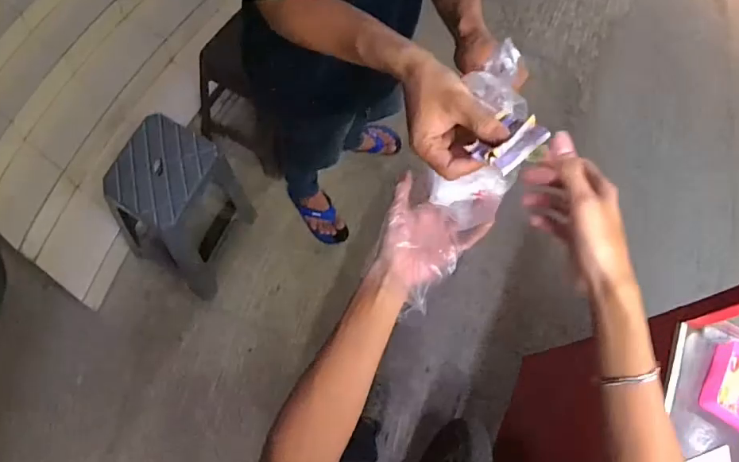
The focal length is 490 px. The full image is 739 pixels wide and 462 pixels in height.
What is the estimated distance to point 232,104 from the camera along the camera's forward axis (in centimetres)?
163.4

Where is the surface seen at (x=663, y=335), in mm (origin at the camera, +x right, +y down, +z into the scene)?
(436, 167, 633)

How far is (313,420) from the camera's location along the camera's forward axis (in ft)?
1.449

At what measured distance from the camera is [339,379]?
0.475 metres

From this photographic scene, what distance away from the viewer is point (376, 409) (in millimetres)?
1386

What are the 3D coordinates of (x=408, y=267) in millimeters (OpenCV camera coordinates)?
(42, 40, 537)

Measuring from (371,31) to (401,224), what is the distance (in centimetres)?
21.6

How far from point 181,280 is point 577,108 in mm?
1797

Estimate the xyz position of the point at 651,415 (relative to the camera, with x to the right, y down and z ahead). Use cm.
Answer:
(22.3, 16.0, 33.6)

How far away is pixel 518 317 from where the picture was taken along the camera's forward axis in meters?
1.627

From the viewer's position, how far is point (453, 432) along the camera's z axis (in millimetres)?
1286

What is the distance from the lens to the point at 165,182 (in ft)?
3.777

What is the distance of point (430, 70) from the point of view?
17.78 inches

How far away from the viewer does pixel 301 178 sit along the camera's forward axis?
1.598 m
